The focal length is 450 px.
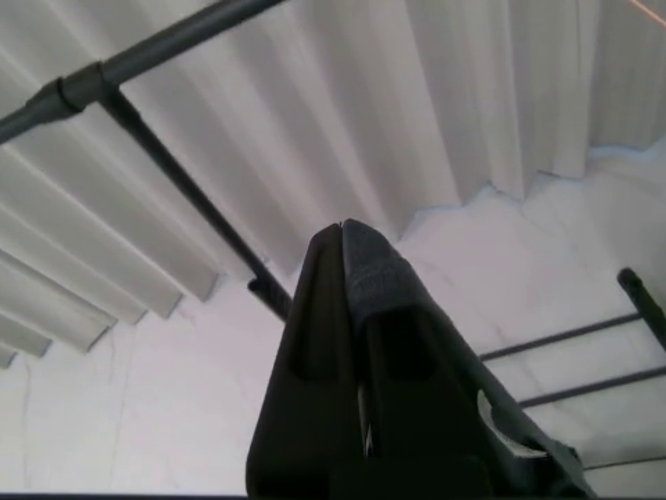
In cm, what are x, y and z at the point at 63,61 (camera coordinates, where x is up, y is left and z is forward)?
(43.3, 62.0, 98.5)

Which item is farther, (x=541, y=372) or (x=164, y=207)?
(x=164, y=207)

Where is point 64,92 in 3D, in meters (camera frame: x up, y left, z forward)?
(0.149, 0.254, 0.406)

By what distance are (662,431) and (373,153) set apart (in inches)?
37.64

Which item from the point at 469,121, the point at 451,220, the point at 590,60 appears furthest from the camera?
the point at 451,220

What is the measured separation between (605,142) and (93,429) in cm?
199.1

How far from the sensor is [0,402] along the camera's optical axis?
5.865 feet

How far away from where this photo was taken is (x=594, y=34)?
1.06 m

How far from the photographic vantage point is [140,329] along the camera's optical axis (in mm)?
1732

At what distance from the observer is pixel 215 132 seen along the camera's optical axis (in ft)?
3.96

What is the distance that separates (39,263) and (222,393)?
29.67 inches

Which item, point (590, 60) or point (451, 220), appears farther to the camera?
point (451, 220)

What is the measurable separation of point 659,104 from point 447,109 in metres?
0.59

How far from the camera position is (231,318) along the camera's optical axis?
161.3cm

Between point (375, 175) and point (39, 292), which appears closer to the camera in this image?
point (375, 175)

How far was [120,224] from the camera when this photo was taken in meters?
1.37

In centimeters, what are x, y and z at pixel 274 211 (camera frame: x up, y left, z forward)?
(12.6, 19.8, 149.4)

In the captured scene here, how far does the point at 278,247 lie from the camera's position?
157.1 centimetres

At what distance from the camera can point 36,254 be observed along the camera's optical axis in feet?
4.62

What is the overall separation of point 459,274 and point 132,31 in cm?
109.6

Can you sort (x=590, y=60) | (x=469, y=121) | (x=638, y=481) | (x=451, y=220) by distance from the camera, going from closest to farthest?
1. (x=638, y=481)
2. (x=590, y=60)
3. (x=469, y=121)
4. (x=451, y=220)

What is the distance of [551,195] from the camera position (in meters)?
1.44

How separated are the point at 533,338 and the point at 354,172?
0.68 m
